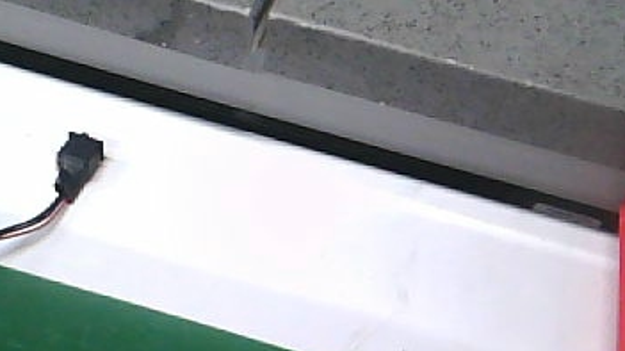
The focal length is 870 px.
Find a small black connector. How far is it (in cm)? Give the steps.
Location: (82, 155)
Edge pixels: (57, 191), (93, 138)
Apparent size = √((93 − 57)² + (191 − 138)²) = 64 px
Real size ≈ 3.7 cm
Distance = focal length × real size ÷ apparent size = 870 × 3.7 ÷ 64 = 50.3 cm
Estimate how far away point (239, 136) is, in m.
0.52
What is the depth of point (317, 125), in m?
0.52
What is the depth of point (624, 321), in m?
0.43
